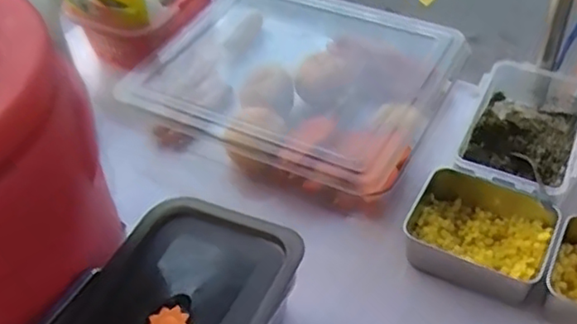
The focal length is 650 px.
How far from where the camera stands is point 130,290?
56.4 centimetres

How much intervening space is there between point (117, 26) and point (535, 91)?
0.54m

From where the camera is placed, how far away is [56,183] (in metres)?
0.51

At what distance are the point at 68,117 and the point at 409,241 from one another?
1.112 ft

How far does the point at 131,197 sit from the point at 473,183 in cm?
44.1

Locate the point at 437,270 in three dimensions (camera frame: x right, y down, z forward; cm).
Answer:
(14.9, 10.9, 64.0)

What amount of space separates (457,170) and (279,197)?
21.0 cm

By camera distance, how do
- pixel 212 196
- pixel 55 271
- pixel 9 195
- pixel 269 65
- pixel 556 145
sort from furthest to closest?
1. pixel 269 65
2. pixel 212 196
3. pixel 556 145
4. pixel 55 271
5. pixel 9 195

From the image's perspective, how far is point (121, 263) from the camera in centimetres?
59.0

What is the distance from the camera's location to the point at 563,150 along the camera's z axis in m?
0.70

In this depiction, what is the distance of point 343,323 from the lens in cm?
62.2

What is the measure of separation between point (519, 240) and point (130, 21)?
0.54 metres

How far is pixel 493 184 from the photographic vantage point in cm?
66.3

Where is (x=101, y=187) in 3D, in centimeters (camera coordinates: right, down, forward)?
(-16.6, 2.3, 59.1)

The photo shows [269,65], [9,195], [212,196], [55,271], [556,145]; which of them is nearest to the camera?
[9,195]

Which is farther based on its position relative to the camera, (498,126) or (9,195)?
(498,126)

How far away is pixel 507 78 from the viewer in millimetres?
806

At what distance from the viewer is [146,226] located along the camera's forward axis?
616mm

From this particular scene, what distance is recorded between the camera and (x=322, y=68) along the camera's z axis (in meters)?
0.80

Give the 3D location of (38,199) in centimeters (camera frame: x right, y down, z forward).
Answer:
(-18.7, 2.8, 50.1)

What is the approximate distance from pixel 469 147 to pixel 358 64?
168 mm

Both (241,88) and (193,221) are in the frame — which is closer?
(193,221)

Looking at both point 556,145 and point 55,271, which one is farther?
point 556,145
